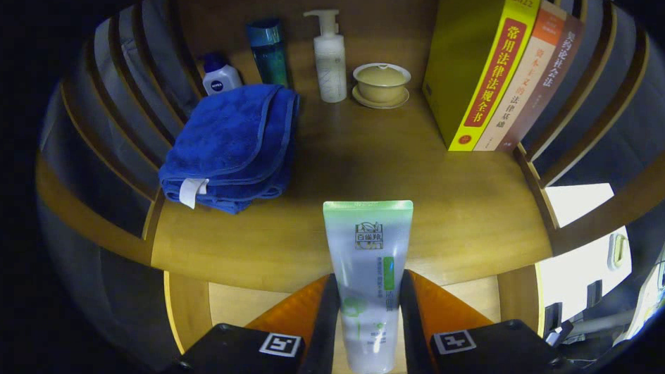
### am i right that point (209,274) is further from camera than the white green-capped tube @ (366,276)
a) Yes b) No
a)

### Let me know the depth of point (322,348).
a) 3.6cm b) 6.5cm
b)

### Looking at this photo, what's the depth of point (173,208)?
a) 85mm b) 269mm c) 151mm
b)

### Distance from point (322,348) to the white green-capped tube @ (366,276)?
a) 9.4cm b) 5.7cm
b)

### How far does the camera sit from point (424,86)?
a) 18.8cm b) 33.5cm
b)

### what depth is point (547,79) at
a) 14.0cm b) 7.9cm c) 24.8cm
a)

